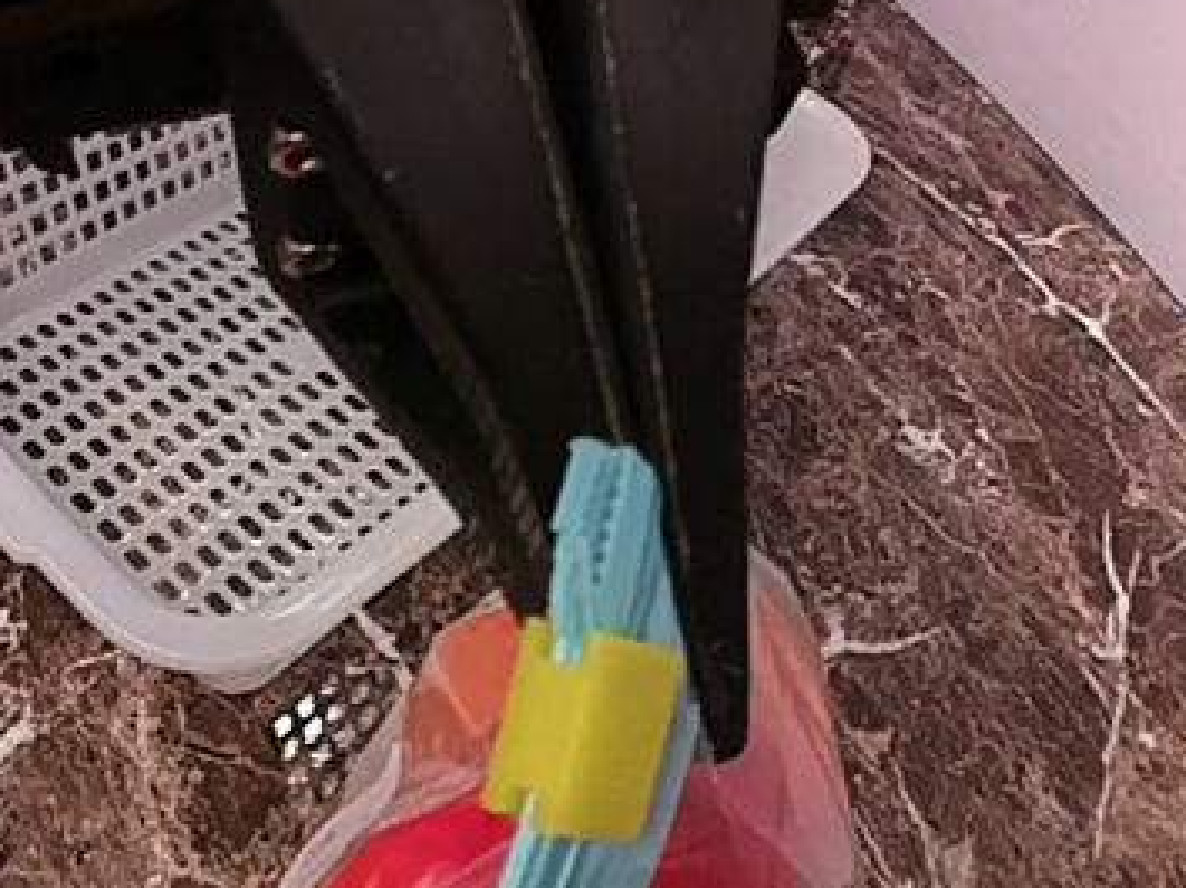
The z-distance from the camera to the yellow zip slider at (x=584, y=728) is three inches.
